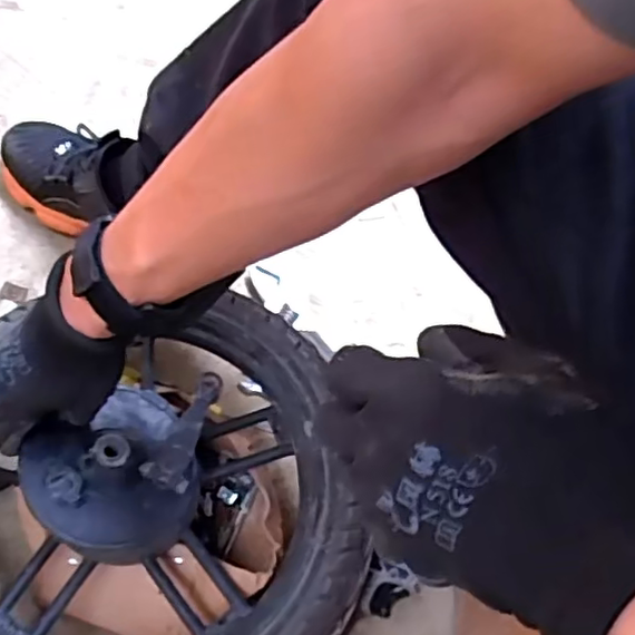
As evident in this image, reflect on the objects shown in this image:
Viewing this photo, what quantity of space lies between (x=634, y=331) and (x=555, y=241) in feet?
0.185

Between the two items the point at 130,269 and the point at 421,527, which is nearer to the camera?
the point at 421,527

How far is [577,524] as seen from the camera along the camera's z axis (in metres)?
0.213

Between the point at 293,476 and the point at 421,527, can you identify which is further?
the point at 293,476

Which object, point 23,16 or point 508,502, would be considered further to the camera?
point 23,16

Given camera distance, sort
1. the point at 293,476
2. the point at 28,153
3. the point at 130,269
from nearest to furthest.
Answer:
the point at 130,269, the point at 293,476, the point at 28,153

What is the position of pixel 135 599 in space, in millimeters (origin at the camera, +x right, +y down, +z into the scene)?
(-148, 230, 540)

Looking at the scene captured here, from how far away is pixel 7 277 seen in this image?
701 mm

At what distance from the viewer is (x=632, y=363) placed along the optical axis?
36.4 cm

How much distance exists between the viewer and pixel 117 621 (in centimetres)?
53.2

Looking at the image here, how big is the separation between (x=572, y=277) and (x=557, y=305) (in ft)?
0.048

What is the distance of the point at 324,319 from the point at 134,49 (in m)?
0.448

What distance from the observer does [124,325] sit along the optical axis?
0.387 metres

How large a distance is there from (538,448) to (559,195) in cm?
17.6

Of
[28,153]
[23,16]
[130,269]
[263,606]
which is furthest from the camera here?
[23,16]

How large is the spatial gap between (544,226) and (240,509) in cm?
37.2

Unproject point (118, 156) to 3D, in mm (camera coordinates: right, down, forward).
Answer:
(-186, -147, 652)

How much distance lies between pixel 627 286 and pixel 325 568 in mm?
261

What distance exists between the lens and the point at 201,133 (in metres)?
0.331

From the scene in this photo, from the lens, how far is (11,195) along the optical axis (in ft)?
2.449

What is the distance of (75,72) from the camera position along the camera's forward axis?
0.867 metres

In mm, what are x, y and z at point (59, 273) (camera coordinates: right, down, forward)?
(-153, -26, 406)

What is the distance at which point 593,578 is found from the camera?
207mm
